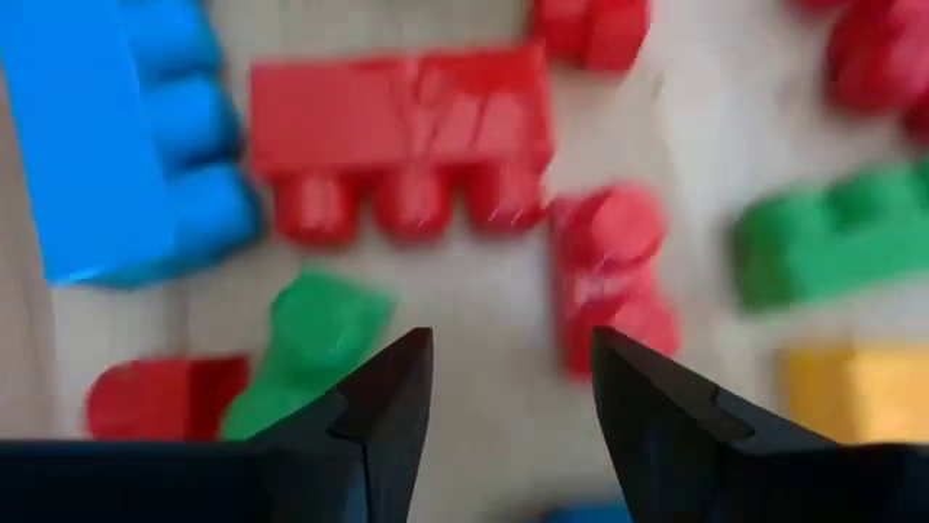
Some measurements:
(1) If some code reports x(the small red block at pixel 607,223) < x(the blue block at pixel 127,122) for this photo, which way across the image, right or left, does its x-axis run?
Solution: left
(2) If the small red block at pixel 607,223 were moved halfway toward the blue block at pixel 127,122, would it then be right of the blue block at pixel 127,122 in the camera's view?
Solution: yes
